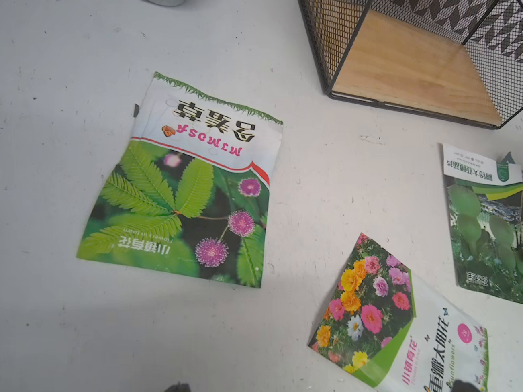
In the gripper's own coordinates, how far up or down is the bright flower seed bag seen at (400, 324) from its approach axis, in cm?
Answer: Down 8 centimetres
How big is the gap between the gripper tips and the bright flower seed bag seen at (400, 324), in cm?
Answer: 15 centimetres
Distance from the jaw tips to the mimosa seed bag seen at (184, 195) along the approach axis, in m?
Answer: 0.12 metres
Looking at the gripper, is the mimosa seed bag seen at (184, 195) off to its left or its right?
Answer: Left
